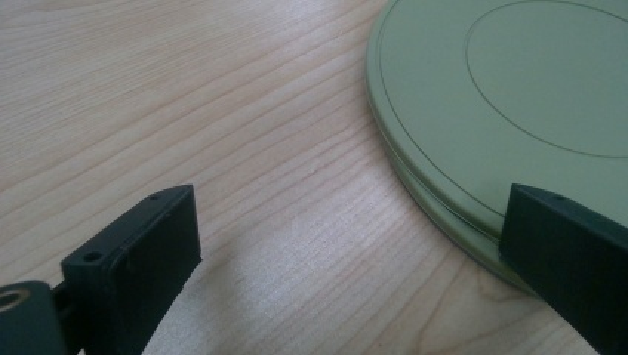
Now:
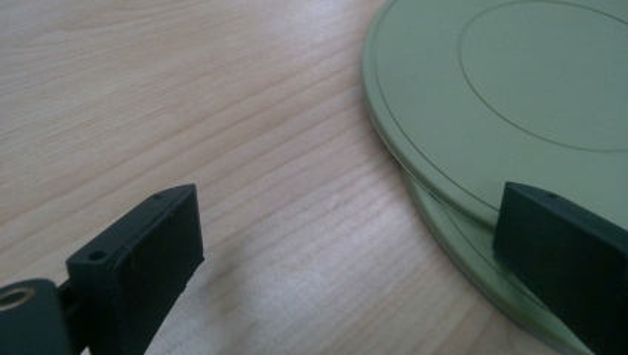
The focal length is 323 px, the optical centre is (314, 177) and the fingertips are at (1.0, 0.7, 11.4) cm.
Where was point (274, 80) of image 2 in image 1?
[255, 55]
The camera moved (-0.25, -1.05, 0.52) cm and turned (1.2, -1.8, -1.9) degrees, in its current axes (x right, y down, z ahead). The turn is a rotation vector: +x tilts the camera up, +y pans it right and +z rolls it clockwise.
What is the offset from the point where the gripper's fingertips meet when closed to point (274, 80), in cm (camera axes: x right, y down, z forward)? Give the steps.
In image 1: (255, 55)
Lens distortion: small, but the point shifts too little to triangulate reliably
Depth by eye ≈ 15.0 cm
Right of the camera = (x − centre x) × depth ÷ focal length = (274 − 314) × 15.0 ÷ 323 = -1.9 cm
Down from the camera = (y − centre y) × depth ÷ focal length = (80 − 177) × 15.0 ÷ 323 = -4.5 cm
Offset = (right, down, depth) − fingertips = (-1.9, -4.5, 15.0) − (1.0, 0.7, 11.4) = (-2.9, -5.2, 3.6) cm
Between the fingers? no
